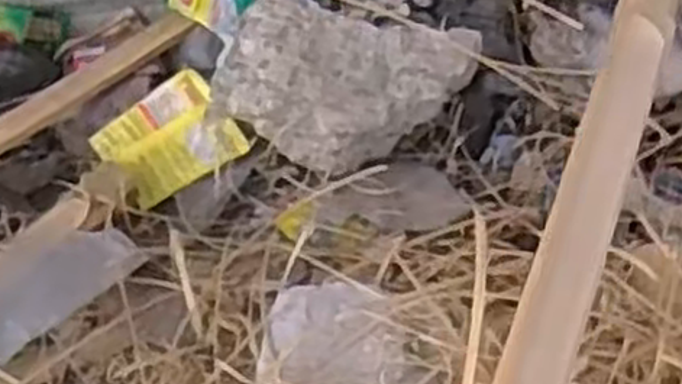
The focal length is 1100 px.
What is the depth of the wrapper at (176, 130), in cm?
104.1
